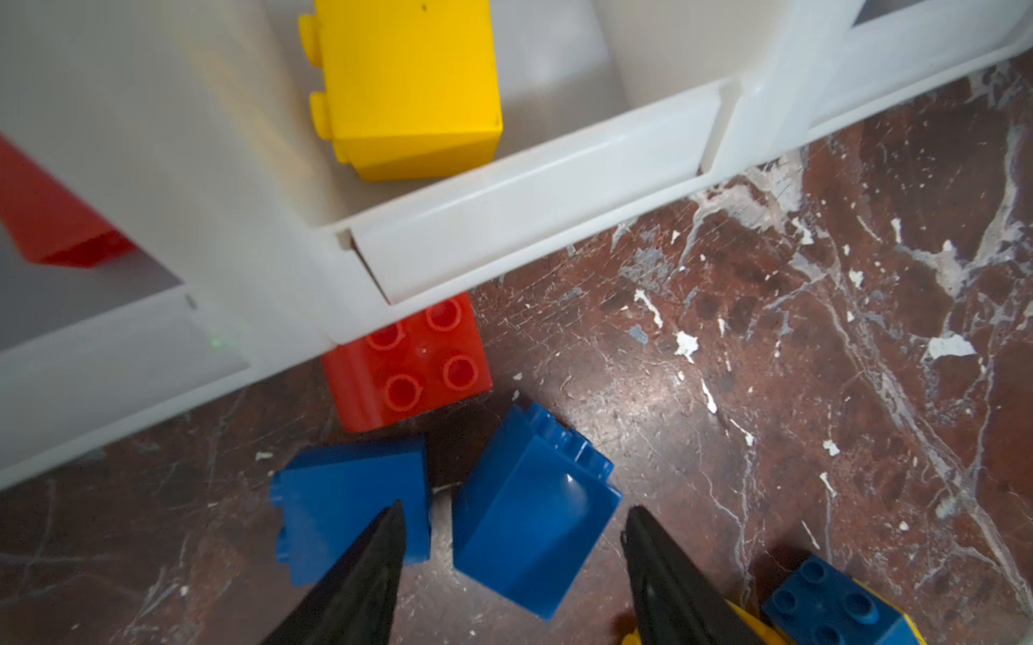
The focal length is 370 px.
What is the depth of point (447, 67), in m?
0.084
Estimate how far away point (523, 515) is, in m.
0.097
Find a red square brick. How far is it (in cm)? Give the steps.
Pixel: (411, 364)
Opposite edges: (331, 391), (481, 340)
Size in the image = sqrt((481 - 331)^2 + (391 - 340)^2) = 158 px
Physical size ≈ 4.5 cm
Depth = focal length * physical size / size in the image = 370 * 4.5 / 158 = 10.5 cm
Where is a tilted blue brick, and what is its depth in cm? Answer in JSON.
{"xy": [530, 503], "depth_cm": 9.7}
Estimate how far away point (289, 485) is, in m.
0.101
